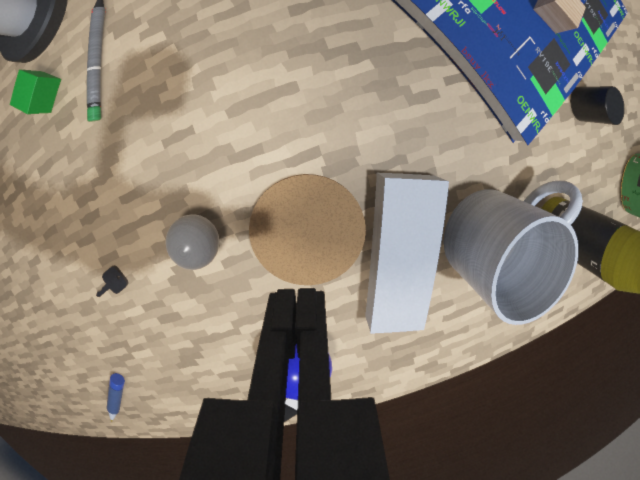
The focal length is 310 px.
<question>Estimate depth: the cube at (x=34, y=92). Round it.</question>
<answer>15 centimeters.</answer>
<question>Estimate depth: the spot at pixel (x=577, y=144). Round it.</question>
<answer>21 centimeters.</answer>
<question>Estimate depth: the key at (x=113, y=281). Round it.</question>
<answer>23 centimeters.</answer>
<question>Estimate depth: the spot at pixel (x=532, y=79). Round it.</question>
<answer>17 centimeters.</answer>
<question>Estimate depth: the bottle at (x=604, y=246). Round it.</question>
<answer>15 centimeters.</answer>
